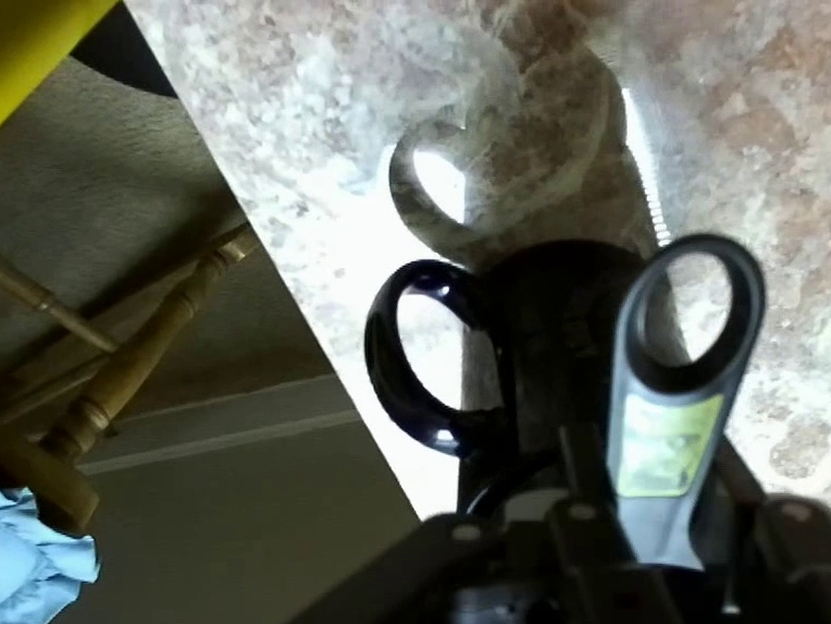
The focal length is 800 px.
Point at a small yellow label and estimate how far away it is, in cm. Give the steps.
Location: (665, 428)
Opposite edges: (622, 439), (704, 449)
Size in pixels = sqrt((704 - 622)^2 + (449 - 439)^2) = 83 px
Actual size ≈ 1.5 cm
Depth = focal length * actual size / size in pixels = 800 * 1.5 / 83 = 14.5 cm
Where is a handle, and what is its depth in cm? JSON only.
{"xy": [457, 431], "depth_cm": 22.3}
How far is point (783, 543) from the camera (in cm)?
11.7
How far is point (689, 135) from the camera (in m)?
0.251
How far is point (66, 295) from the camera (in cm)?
99.4
